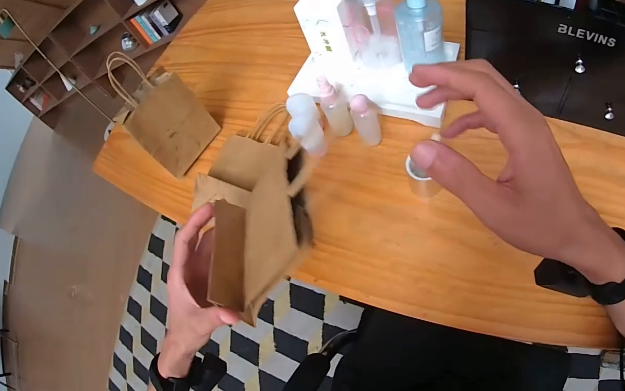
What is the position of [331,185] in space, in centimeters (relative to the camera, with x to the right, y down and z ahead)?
(2.6, -1.4, 43.3)

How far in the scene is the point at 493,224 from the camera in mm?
157

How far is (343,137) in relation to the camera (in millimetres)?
459

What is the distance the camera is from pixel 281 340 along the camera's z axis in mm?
1130

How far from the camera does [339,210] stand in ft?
1.37

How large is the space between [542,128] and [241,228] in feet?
0.92

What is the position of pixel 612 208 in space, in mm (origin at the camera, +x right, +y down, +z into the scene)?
(380, 30, 267)

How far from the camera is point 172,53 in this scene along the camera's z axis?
77.4cm

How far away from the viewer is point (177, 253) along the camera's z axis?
0.28 metres

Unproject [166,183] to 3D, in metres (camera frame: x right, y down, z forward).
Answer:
(-0.276, -0.017, 0.550)

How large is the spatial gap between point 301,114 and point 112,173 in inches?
19.61

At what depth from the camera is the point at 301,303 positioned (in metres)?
1.14

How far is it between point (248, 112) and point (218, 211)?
0.863 ft

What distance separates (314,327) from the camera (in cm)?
108.8

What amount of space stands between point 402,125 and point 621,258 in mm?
332

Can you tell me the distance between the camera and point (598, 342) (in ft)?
0.74

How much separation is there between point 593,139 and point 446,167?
1.208 feet
